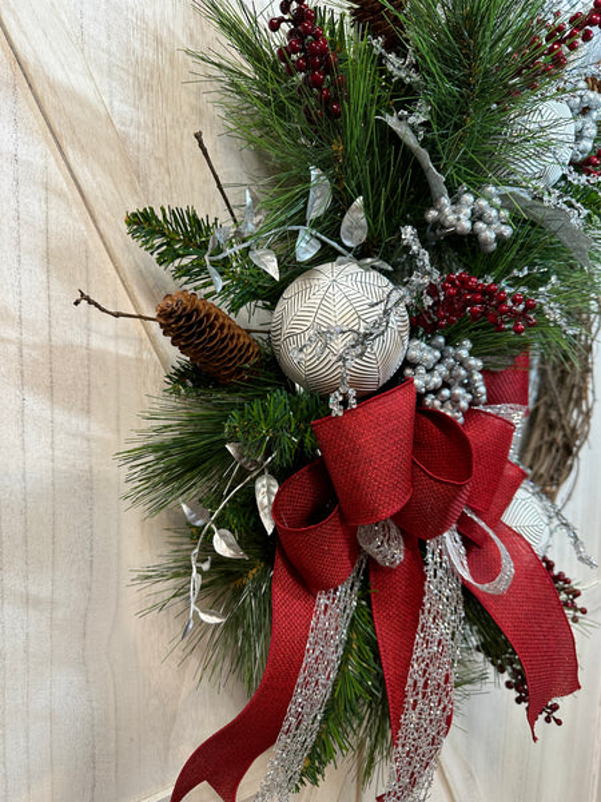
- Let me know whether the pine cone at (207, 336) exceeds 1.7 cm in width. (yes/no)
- Yes
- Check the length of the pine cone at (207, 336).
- 7.8 cm
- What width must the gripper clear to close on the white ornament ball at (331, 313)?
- 9.9 cm
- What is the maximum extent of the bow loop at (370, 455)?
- 9.4 cm
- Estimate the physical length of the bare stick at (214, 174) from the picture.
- 7.4 cm
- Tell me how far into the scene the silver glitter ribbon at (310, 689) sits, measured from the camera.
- 79.3 cm
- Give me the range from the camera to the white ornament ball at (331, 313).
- 75.3 cm
